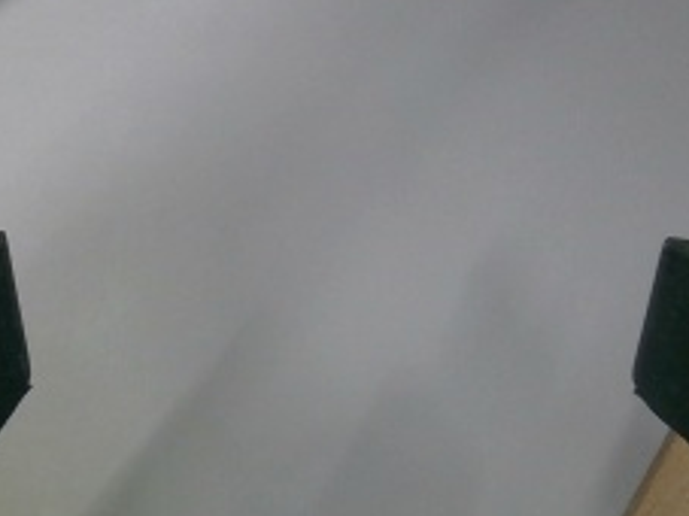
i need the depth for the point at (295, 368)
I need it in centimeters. ~13.4 centimeters
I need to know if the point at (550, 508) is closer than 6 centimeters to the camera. Nope
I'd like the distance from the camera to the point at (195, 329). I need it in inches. ~5.4 inches
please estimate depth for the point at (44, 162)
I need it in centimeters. ~16.0 centimeters
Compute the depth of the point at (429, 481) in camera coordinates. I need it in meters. ~0.124 meters
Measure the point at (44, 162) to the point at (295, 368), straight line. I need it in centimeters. ~8.5 centimeters
